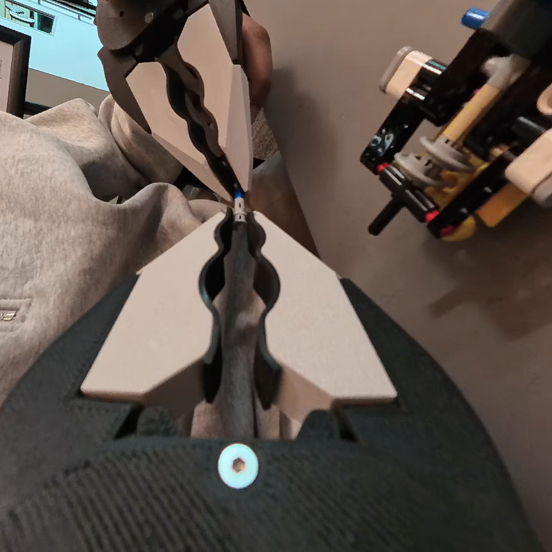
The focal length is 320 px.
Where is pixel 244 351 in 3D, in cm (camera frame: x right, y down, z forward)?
(-2.5, 5.2, 23.7)

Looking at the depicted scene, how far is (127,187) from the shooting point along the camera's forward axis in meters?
0.373

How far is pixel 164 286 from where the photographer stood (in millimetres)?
88

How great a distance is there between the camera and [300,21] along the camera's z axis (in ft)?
0.727

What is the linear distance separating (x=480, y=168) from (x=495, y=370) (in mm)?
71

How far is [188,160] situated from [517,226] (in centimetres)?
14.5

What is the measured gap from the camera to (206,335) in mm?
76

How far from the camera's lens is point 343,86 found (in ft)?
0.615

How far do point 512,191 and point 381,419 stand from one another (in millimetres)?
84

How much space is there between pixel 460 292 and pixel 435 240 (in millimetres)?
23

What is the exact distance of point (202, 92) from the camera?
157 millimetres

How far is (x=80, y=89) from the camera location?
3.204m

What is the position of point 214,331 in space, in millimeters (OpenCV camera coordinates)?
(-15, 13, 78)

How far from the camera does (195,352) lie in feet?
0.238

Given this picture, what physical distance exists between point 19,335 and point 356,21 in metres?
0.269

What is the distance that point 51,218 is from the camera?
22.0cm

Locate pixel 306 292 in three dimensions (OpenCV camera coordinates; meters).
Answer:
(0.007, 0.004, 0.091)
